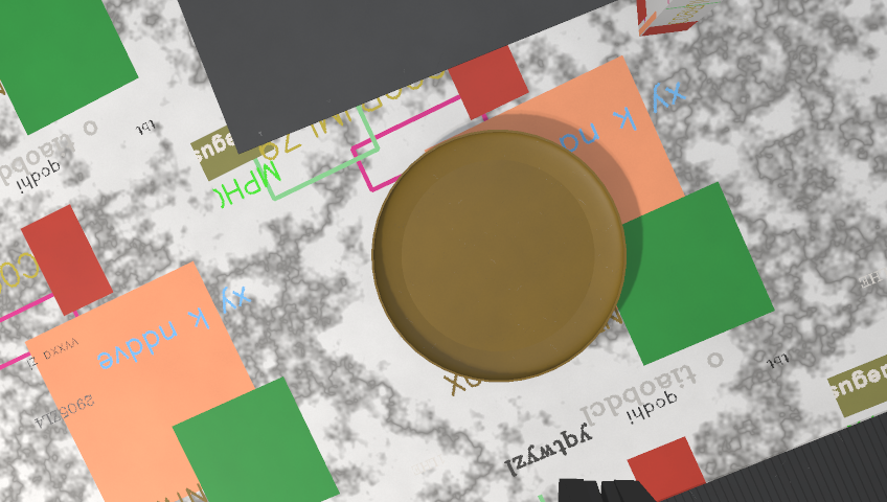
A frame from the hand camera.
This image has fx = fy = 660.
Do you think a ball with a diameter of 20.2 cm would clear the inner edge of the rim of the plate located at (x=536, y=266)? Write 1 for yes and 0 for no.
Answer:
0
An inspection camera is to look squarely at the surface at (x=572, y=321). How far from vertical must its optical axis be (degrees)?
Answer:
~10°
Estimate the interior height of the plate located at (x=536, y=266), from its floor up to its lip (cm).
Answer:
~0.7 cm
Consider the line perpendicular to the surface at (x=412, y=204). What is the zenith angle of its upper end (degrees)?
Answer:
~10°
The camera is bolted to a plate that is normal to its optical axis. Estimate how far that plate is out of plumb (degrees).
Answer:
~83°
